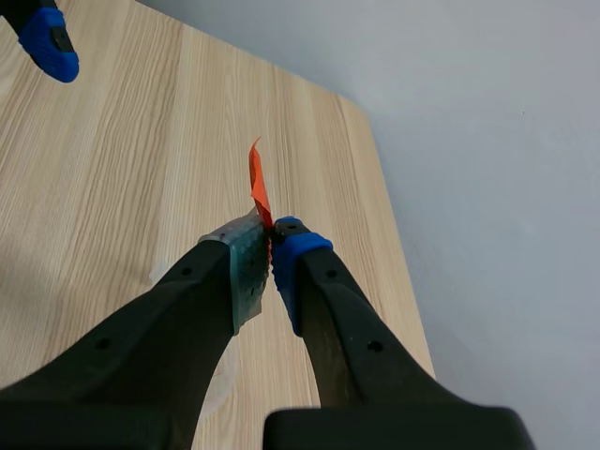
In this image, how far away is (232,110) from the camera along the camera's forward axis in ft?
1.83

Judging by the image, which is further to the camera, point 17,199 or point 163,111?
point 163,111

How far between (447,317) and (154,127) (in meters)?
0.88

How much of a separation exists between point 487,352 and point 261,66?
3.070ft

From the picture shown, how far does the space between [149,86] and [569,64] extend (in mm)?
648

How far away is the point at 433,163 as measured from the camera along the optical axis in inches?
30.60

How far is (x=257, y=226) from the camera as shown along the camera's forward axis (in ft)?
0.39

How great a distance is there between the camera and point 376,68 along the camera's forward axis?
71.8 centimetres

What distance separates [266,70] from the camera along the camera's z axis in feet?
2.16

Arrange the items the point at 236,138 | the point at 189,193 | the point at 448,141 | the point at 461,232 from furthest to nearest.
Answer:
the point at 461,232, the point at 448,141, the point at 236,138, the point at 189,193

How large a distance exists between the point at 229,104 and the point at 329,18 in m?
0.30

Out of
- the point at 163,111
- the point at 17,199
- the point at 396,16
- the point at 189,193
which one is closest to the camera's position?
the point at 17,199

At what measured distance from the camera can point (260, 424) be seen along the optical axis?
1.181 feet

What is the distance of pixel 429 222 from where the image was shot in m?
0.86

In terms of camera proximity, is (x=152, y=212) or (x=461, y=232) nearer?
(x=152, y=212)

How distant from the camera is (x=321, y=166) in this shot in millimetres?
607

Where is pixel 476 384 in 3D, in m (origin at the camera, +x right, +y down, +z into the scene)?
(0.518, 0.491, 1.100)

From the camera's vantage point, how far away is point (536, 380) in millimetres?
985

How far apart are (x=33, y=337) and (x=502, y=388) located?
117.1 cm

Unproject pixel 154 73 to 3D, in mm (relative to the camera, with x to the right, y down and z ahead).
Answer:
(-212, -209, 510)

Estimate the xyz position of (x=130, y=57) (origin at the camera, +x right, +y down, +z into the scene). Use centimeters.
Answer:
(-24.1, -22.8, 50.0)

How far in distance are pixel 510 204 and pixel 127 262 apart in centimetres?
71.9

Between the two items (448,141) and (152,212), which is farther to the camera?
(448,141)
